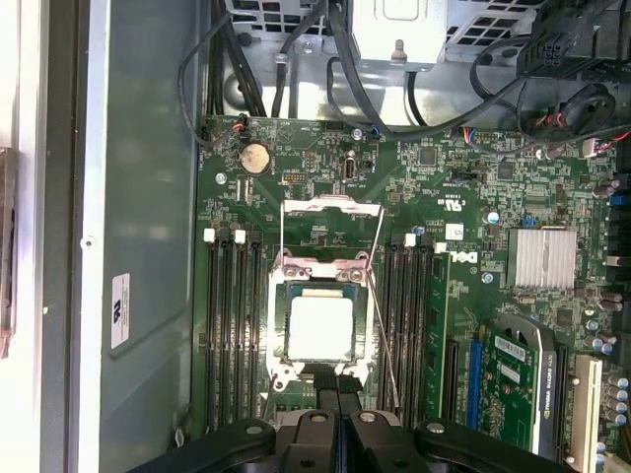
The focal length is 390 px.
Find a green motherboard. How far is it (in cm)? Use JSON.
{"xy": [455, 204], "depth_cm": 28.4}
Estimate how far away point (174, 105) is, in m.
0.23
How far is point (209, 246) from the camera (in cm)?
26.9
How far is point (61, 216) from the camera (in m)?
0.13
